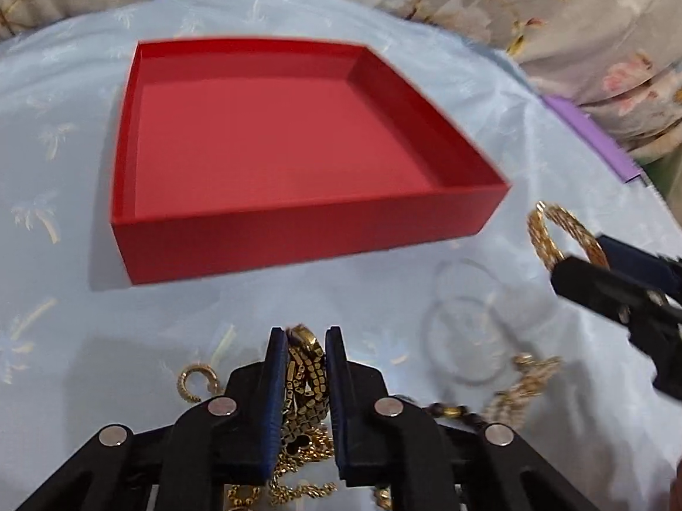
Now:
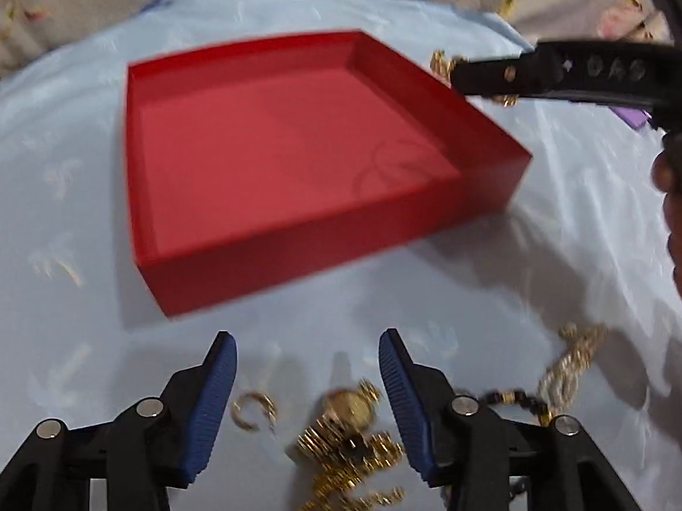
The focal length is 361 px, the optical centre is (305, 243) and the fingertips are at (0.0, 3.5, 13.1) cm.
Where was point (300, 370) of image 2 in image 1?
[249, 352]
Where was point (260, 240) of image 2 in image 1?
[231, 223]
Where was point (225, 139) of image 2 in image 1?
[217, 127]
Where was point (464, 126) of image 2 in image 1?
[450, 149]
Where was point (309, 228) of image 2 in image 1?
[280, 219]
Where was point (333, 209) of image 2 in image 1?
[309, 203]
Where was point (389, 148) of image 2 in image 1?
[373, 159]
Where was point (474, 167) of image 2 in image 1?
[452, 188]
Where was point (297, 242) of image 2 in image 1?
[269, 230]
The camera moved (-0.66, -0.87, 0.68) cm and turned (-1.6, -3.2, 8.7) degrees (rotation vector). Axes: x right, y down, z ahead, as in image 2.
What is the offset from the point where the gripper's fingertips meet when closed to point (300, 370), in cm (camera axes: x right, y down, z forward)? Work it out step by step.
Match in image 1: (249, 352)
Lens distortion: small
Without the rotation = (249, 352) rotated by (1.6, 3.2, -8.7) degrees = (286, 346)
Disparity in y = 346 - 370 = -24 px
Pixels from centre = 346 - 243 = 103 px
Depth = (focal length * move down - pixels from centre * move ahead) / disparity = (361 * (-0.87) - 103 * 0.68) / (-24) = (-314.07 - 70.04) / (-24) = -384.11 / (-24) = 16.0 cm
Right of the camera ≈ -0.2 cm
Down from the camera ≈ 5.9 cm
From the fingertips = (right, down, depth) - fingertips = (-0.2, 5.9, 16.0) - (0.0, 3.5, 13.1) = (-0.2, 2.4, 2.9) cm
Between the fingers? no
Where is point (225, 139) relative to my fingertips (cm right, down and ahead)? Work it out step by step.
Match in image 1: (217, 127)
Lens distortion: small
Without the rotation = (217, 127) rotated by (1.6, 3.2, -8.7) degrees = (220, 131)
Disparity in y = 131 - 139 = -8 px, too small to triangulate
Depth ≈ 27.3 cm
Right of the camera ≈ -6.3 cm
Down from the camera ≈ -8.3 cm
From the fingertips = (right, down, depth) - fingertips = (-6.3, -8.3, 27.3) - (0.0, 3.5, 13.1) = (-6.3, -11.8, 14.2) cm
Between the fingers? no
